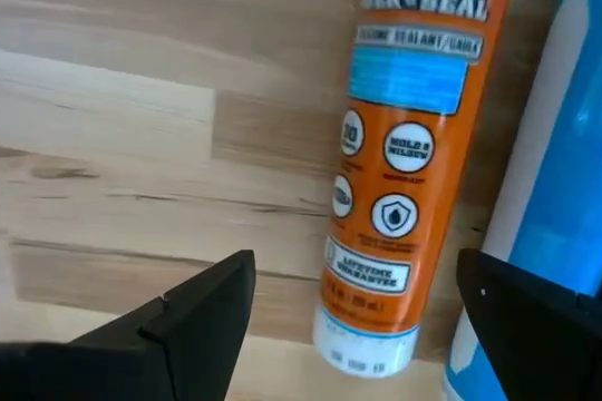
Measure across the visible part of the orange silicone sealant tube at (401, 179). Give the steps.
Real size ~ 4.3 cm
Edge pixels: (341, 164), (455, 194)
Apparent size = sqrt((455 - 341)**2 + (194 - 164)**2) = 118 px
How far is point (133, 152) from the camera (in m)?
0.17
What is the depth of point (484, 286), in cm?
9.0
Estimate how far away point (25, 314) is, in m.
0.21
